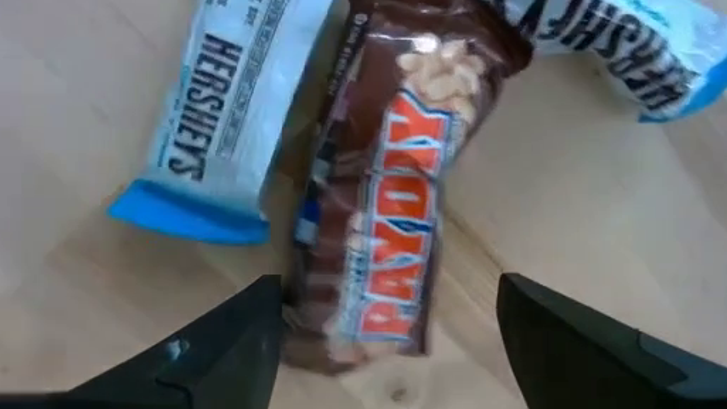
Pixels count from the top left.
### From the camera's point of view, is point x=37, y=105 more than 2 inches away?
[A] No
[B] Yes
B

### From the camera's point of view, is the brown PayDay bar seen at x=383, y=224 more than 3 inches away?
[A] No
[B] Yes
B

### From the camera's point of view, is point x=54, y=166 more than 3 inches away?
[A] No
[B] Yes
B

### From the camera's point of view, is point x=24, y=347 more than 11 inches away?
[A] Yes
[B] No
B

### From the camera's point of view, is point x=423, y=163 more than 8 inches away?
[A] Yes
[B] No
B

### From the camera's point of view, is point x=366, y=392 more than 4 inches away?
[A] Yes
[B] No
A

